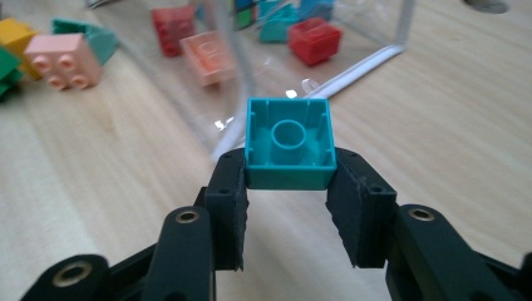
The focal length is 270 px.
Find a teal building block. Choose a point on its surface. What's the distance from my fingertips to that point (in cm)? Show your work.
Where the fingertips would meet: at (287, 166), depth ≈ 11.2 cm
Teal building block: at (290, 153), depth ≈ 8.5 cm
Ahead = object depth − fingertip depth = 8.5 − 11.2 = -2.7 cm
Right of the fingertips ≈ -0.1 cm
Down from the fingertips ≈ -0.6 cm
Total distance = √(ahead² + right² + down²) = √((-2.7)² + (-0.1)² + (-0.6)²) = 2.8 cm
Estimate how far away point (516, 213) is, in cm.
15.6
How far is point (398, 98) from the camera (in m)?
0.210
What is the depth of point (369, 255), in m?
0.073
